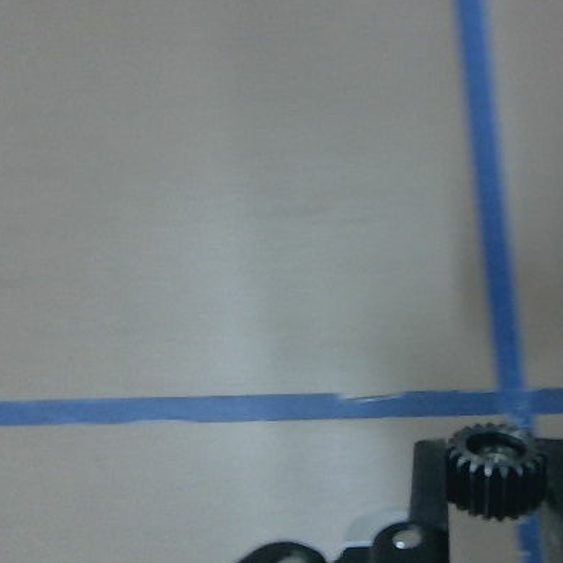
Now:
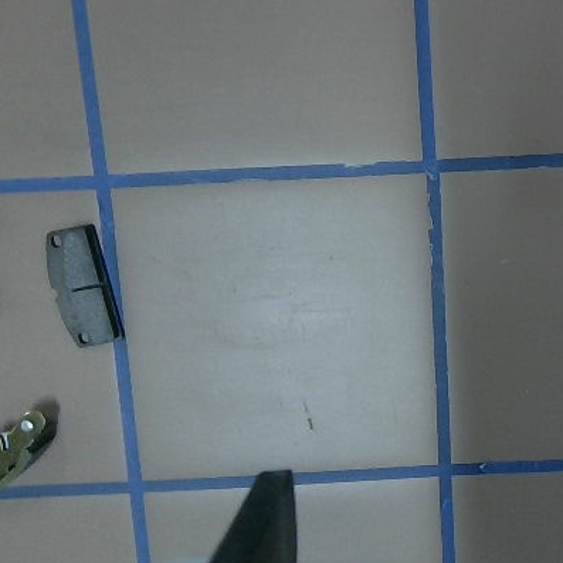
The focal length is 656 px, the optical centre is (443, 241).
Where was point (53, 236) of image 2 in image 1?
out of view
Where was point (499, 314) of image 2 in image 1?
out of view
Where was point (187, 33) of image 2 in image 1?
[21, 145]
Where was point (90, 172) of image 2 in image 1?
out of view
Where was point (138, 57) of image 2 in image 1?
out of view
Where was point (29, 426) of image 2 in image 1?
out of view
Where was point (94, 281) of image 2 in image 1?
out of view
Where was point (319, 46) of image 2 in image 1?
[270, 165]
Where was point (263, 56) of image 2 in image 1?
[161, 186]
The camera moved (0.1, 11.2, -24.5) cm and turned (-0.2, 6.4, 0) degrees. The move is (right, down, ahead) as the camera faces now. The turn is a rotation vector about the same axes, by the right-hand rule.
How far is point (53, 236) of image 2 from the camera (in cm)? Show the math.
In image 1: out of view, so can't triangulate
Depth by eye ≈ 47.6 cm
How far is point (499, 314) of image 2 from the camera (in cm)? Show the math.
In image 1: out of view, so can't triangulate
Depth by eye ≈ 50.2 cm
